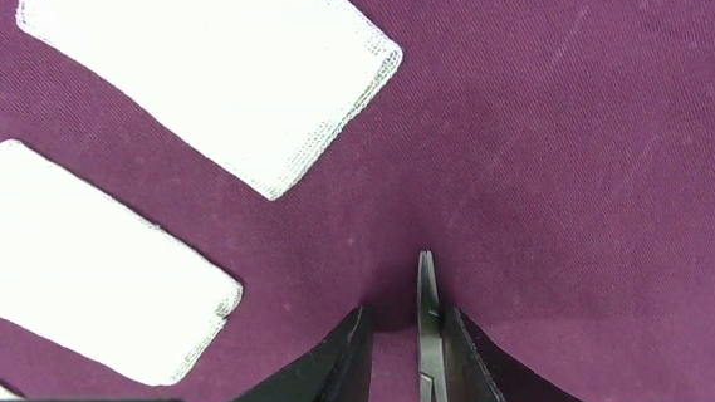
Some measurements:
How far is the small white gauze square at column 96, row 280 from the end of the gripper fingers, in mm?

88 millimetres

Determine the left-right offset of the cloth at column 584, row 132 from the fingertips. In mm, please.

46 millimetres to the right

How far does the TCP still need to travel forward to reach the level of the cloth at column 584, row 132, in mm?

24 millimetres

